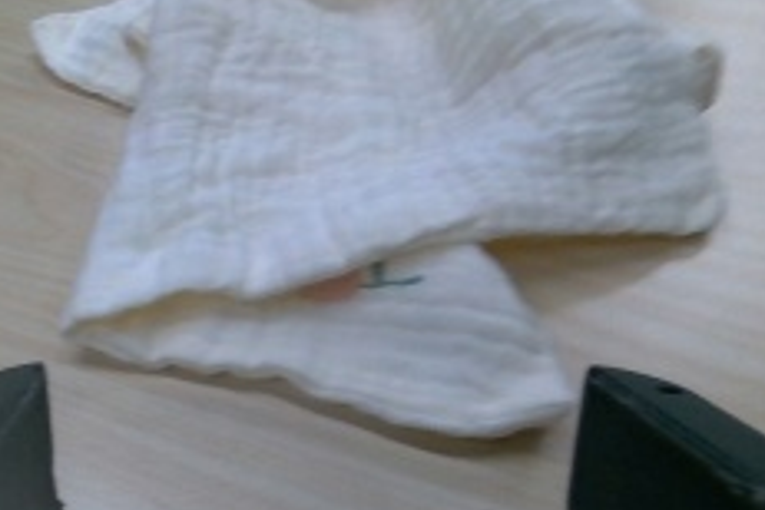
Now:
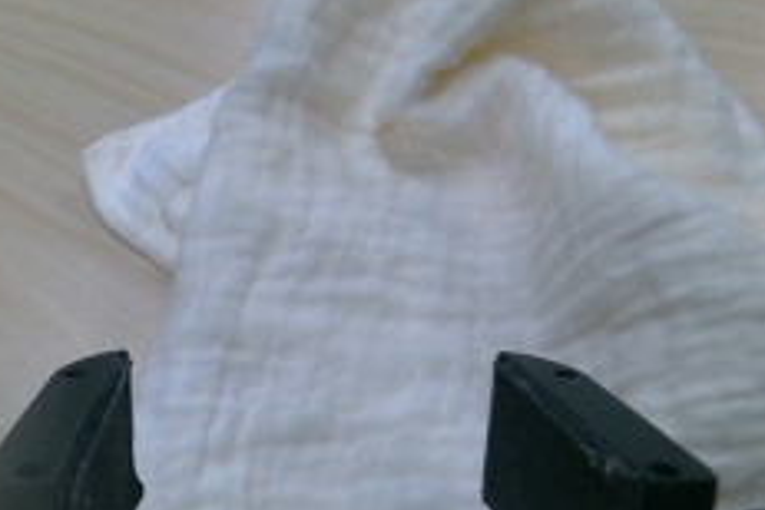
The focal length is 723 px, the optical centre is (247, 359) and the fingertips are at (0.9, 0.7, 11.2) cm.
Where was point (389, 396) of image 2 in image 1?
[340, 141]
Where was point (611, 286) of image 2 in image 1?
[504, 30]
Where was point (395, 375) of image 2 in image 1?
[342, 127]
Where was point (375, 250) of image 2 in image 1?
[312, 49]
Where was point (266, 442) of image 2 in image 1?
[243, 173]
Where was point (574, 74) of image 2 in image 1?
out of view
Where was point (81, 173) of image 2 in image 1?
[28, 43]
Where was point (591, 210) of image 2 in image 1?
out of view
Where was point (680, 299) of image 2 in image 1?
[555, 28]
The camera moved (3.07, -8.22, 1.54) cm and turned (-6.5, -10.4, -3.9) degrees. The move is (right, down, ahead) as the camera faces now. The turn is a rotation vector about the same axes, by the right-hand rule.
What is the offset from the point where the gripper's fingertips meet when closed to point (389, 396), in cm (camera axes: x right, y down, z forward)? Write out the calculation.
Match in image 1: (340, 141)
Lens distortion: small
Corrected for the turn = (340, 141) rotated by (6.5, 10.4, 3.9) degrees = (505, 48)
Parallax in y = 48 - 396 = -348 px
Pixels from centre = 48 - 359 = -311 px
Depth = (focal length × move down - pixels from centre × move ahead) / parallax = (723 × (-8.22) - (-311) × 1.54) / (-348) = (-5943.06 - (-478.94)) / (-348) = -5464.12 / (-348) = 15.7 cm
Right of the camera = (x - centre x) × depth / focal length = (389 - 247) × 15.7 / 723 = 3.1 cm
Down from the camera = (y - centre y) × depth / focal length = (396 - 359) × 15.7 / 723 = 0.8 cm
Offset = (right, down, depth) - fingertips = (3.1, 0.8, 15.7) - (0.9, 0.7, 11.2) = (2.2, 0.1, 4.5) cm
Would the fingertips close on that exact spot? no
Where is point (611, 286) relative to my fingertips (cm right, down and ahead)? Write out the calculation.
Match in image 1: (504, 30)
Lens distortion: small
Corrected for the turn = (504, 30) rotated by (6.5, 10.4, 3.9) degrees = (716, -86)
Parallax in y = -86 - 286 = -372 px
Pixels from centre = -86 - 359 = -445 px
Depth = (focal length × move down - pixels from centre × move ahead) / parallax = (723 × (-8.22) - (-445) × 1.54) / (-372) = (-5943.06 - (-685.3)) / (-372) = -5257.76 / (-372) = 14.1 cm
Right of the camera = (x - centre x) × depth / focal length = (611 - 247) × 14.1 / 723 = 7.1 cm
Down from the camera = (y - centre y) × depth / focal length = (286 - 359) × 14.1 / 723 = -1.4 cm
Offset = (right, down, depth) - fingertips = (7.1, -1.4, 14.1) - (0.9, 0.7, 11.2) = (6.2, -2.1, 2.9) cm
Would the fingertips close on that exact spot? no
